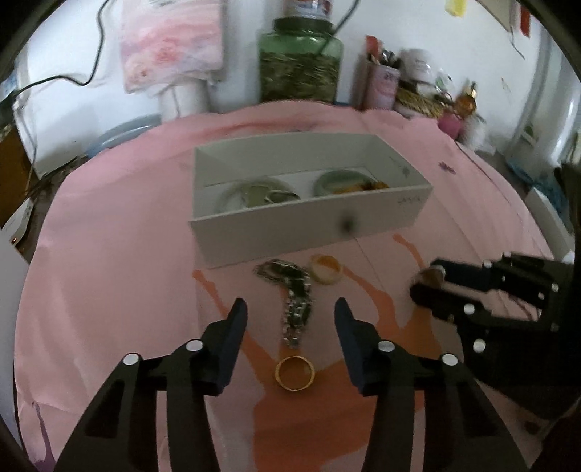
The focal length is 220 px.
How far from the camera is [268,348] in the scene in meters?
0.118

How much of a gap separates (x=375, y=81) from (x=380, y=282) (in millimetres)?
337

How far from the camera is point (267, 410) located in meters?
0.096

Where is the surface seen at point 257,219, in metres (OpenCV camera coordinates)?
(-0.019, -0.015, 0.123)

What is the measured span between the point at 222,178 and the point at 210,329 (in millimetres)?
149

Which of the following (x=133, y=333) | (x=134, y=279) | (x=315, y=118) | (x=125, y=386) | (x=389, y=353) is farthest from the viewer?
(x=315, y=118)

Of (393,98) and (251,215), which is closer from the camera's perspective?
(251,215)

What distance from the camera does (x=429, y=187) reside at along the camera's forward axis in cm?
15.4

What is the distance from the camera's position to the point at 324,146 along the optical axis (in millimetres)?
201

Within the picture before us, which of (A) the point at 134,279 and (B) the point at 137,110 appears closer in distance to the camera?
(A) the point at 134,279

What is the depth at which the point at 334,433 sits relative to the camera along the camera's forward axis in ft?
0.290

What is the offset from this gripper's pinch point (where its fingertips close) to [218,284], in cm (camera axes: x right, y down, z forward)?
(-4.8, -1.0, 0.9)

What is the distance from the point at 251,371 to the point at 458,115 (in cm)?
58.1

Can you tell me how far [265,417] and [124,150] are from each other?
0.307 metres

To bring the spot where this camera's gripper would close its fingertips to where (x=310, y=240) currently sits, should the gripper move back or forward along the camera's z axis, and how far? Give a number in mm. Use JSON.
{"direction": "forward", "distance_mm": 25}

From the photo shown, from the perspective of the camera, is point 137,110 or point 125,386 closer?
point 125,386

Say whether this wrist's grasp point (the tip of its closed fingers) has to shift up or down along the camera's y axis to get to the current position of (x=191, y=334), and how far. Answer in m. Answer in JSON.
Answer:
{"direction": "down", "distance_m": 0.018}

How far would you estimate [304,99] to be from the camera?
26.0 cm

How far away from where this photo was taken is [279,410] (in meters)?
0.096

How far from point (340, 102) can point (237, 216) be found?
372 mm

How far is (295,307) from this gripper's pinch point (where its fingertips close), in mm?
3

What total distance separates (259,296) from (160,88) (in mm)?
265

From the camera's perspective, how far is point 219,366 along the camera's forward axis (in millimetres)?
67

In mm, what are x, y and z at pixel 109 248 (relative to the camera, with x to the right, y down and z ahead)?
(-158, 2, 147)

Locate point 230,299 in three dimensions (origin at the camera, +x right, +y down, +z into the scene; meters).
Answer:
(-0.039, 0.033, 0.135)

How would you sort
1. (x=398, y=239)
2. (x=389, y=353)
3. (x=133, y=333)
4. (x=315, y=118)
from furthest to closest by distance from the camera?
(x=315, y=118), (x=398, y=239), (x=133, y=333), (x=389, y=353)

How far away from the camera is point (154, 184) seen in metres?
0.196
